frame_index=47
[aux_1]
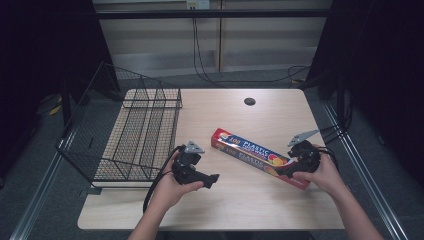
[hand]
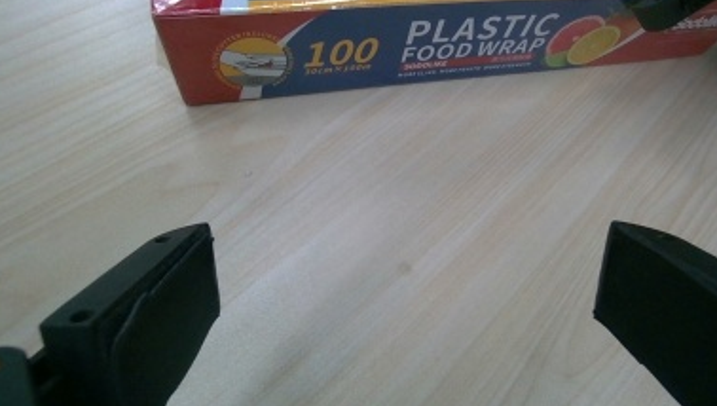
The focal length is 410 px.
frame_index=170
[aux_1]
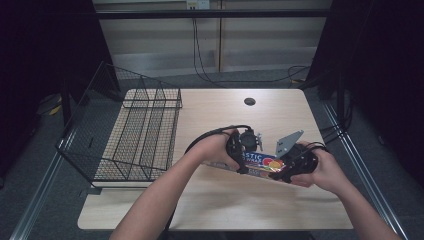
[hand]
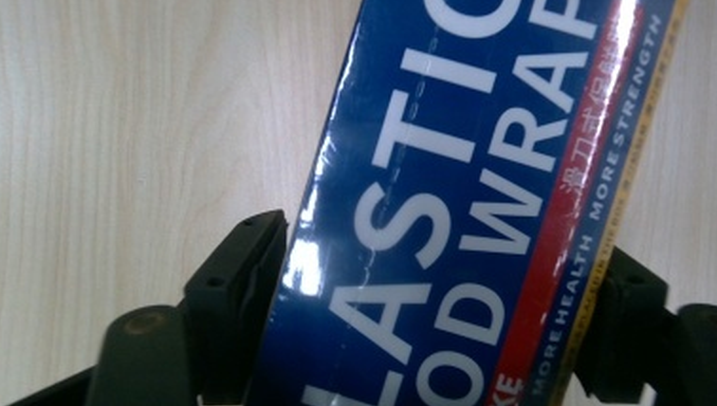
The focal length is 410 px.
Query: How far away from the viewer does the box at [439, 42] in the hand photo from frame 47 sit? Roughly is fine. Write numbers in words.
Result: eight inches
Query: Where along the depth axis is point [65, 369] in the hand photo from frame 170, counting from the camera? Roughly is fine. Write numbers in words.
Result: seven inches
